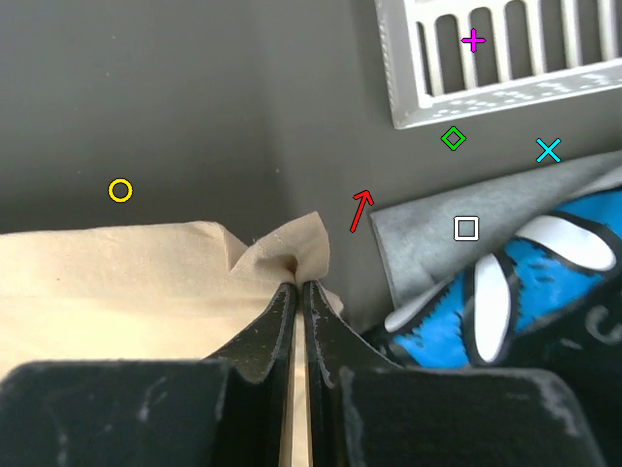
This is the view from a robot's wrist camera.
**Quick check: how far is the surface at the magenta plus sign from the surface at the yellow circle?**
It's about 11.5 inches.

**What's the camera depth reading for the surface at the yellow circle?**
I'd say 12.0 inches.

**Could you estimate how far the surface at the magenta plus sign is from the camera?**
Roughly 10.7 inches.

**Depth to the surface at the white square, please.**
It's about 10.6 inches away.

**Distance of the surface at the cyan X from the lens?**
Close to 11.0 inches.

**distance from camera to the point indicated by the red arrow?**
The camera is 11.5 inches from the point indicated by the red arrow.

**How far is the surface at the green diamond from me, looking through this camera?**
11.1 inches or so.

